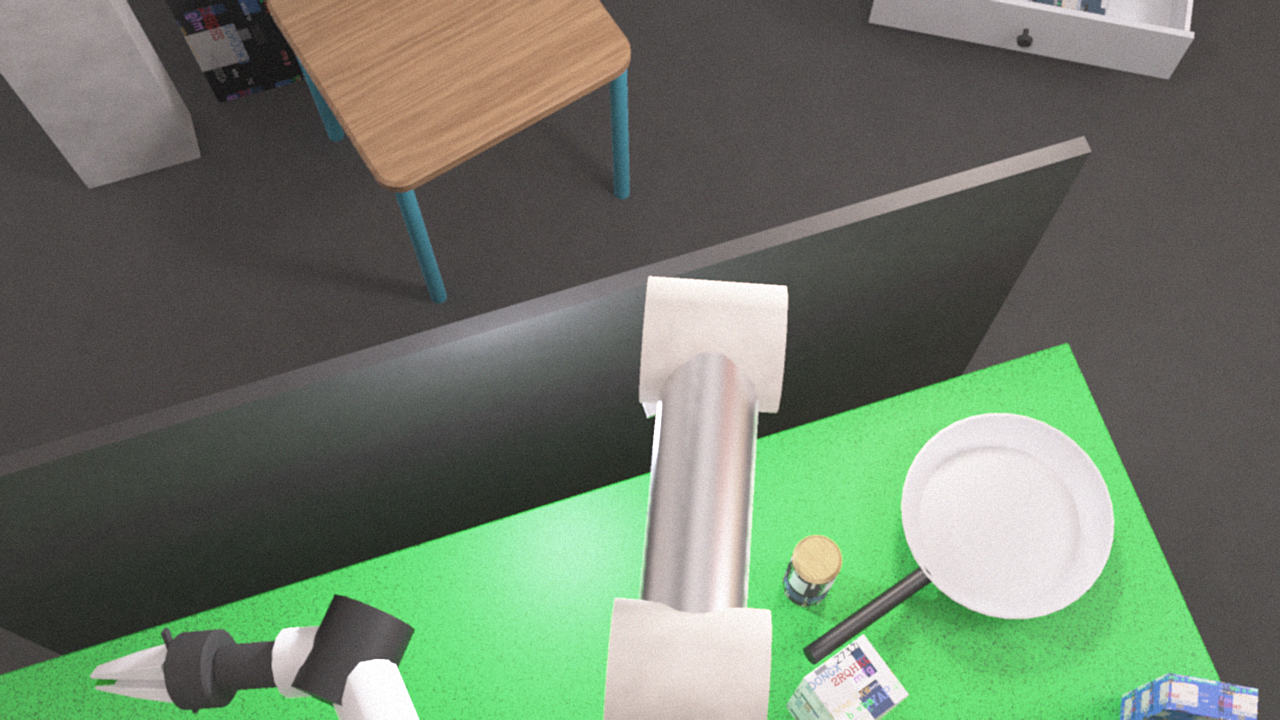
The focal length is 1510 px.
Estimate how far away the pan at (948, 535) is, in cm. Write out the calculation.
Physical size ≈ 19.0 cm
Opposite edges: (928, 441), (963, 604)
Size in pixels = √((963 − 928)² + (604 − 441)²) = 167 px
Depth = focal length × physical size ÷ size in pixels = 1510 × 19.0 ÷ 167 = 171.8 cm
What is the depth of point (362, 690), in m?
1.42
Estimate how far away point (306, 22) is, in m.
2.31
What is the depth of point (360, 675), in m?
1.43
